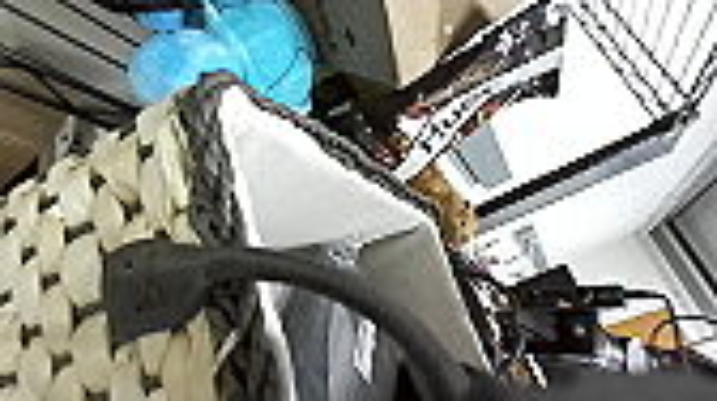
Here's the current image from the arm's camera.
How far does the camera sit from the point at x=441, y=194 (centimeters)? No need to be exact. around 63 centimeters
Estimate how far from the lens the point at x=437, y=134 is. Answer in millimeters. around 454 millimeters
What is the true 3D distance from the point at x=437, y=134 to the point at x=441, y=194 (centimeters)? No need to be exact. around 20 centimeters
